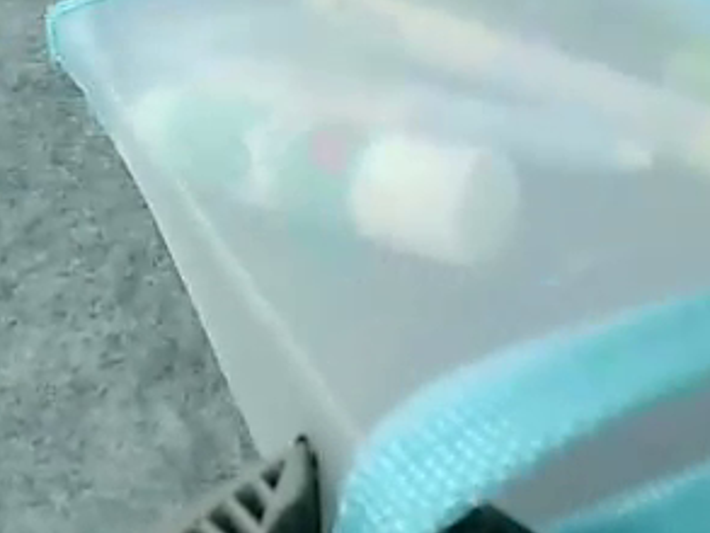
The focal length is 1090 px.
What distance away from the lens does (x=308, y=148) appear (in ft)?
0.60

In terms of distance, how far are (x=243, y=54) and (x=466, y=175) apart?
60 millimetres

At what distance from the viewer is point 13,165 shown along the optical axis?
10.73 inches

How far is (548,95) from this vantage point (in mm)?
185

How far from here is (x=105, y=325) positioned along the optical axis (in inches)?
9.40

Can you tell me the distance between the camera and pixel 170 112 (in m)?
0.20

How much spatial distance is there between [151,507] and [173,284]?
53mm

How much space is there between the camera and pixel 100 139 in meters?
0.27

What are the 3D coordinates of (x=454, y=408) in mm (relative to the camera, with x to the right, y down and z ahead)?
(10, 14, 105)

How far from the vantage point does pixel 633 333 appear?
0.355 ft

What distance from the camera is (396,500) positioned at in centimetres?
10.4

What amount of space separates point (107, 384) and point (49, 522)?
30mm

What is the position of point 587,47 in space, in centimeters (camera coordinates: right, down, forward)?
(4.2, -4.0, 19.5)

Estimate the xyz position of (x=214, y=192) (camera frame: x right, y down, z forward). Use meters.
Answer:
(-0.023, -0.012, 0.179)

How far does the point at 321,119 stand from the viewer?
19.0cm
